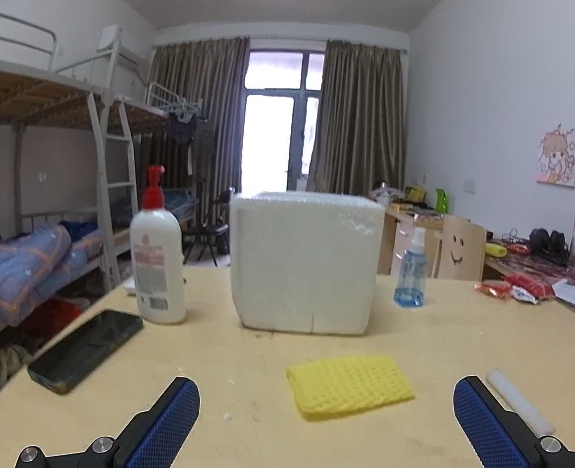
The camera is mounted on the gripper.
Of the two, the small blue spray bottle at (412, 270) and the white foam box at (305, 260), the one nearest the camera is the white foam box.
The vector from the small blue spray bottle at (412, 270) to the white foam stick at (518, 400) has a length of 26.6 centimeters.
From the lens, the lotion pump bottle at (157, 255) is about 35.2 centimeters away.
The distance between the lens and the dark phone at (86, 342) is 28.9 centimeters.
The estimated depth of the point at (454, 128) from the camera is 226.1 centimeters.
The camera is separated from the white foam stick at (518, 400) by 20.5 centimeters.
Checking the point at (405, 227) against the point at (461, 365), the one with less depth is the point at (461, 365).
